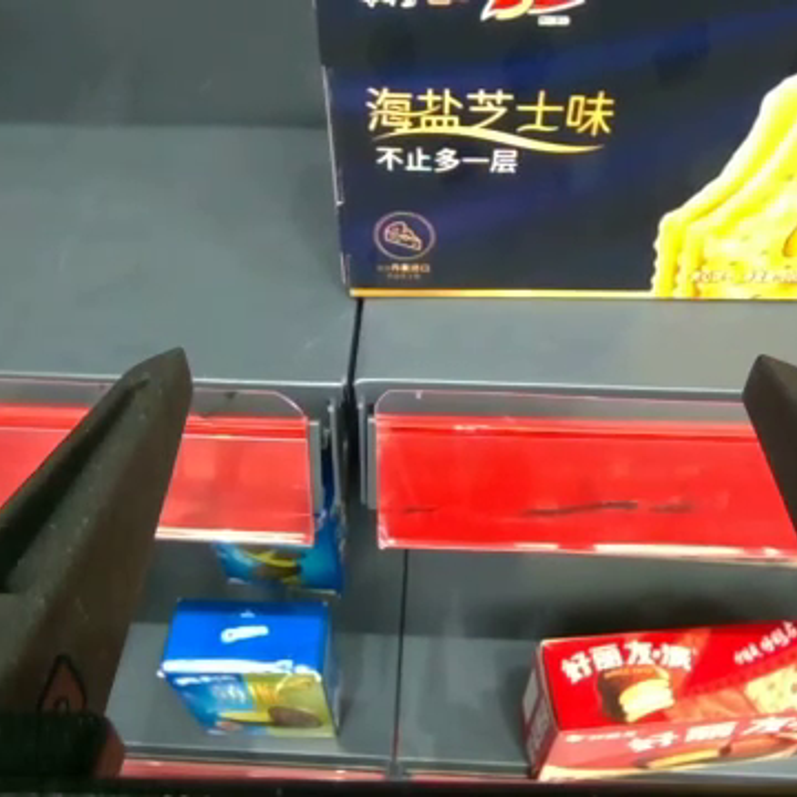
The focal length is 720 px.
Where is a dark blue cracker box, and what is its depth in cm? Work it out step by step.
Pixel: (251, 671)
Edges: (160, 667), (335, 670)
Apparent span = √((335 - 160)² + (670 - 667)²) = 175 px
Actual span ≈ 10.7 cm
Depth = focal length × actual span / apparent span = 720 × 10.7 / 175 = 44.0 cm
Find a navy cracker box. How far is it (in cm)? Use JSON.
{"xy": [598, 147], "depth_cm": 18.6}
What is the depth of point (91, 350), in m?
0.21
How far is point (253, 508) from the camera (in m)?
0.21
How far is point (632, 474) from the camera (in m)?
0.20
